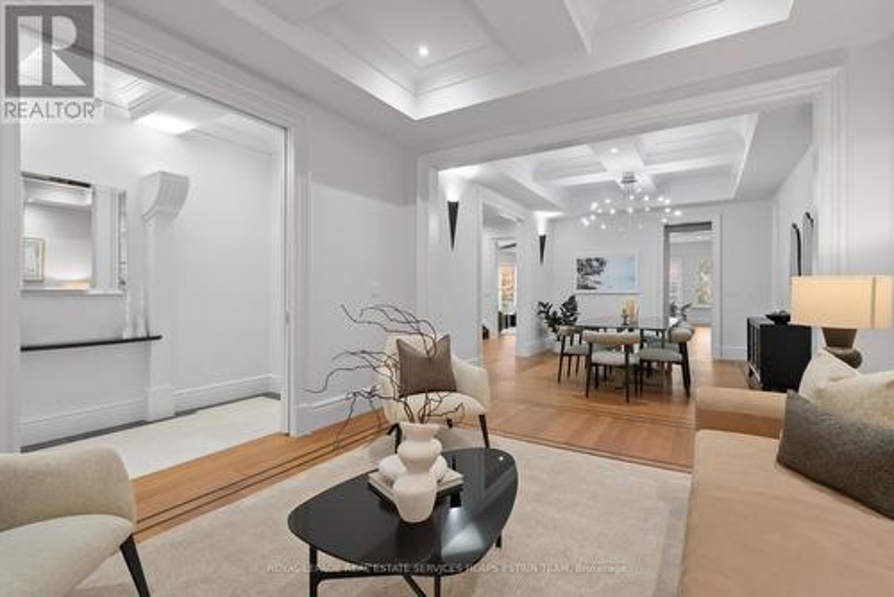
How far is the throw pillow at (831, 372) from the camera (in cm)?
183.2
